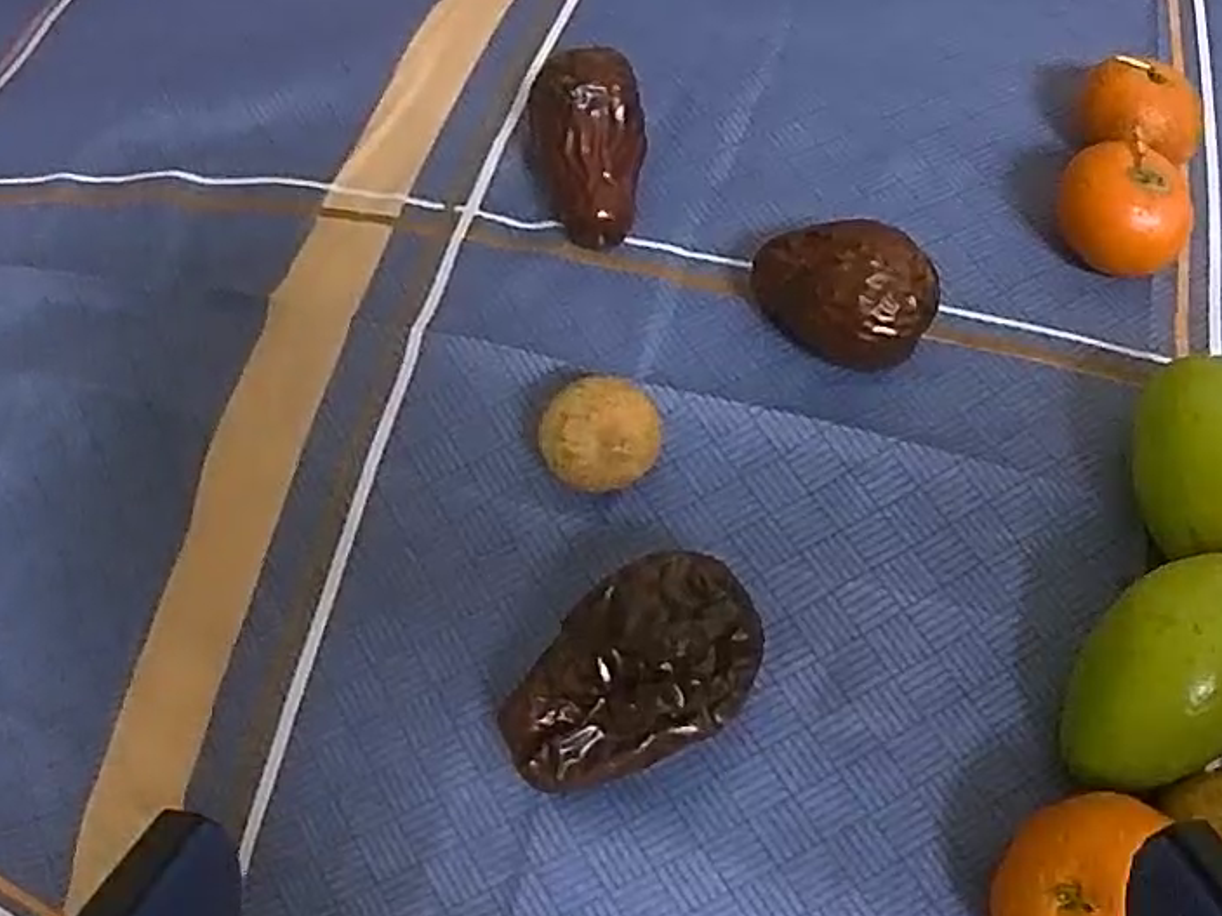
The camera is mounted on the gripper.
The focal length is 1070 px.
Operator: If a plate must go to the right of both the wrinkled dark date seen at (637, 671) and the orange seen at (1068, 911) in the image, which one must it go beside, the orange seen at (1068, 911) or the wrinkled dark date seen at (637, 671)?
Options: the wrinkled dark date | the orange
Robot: the orange
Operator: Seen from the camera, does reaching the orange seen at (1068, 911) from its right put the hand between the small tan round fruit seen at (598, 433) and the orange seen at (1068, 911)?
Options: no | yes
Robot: no
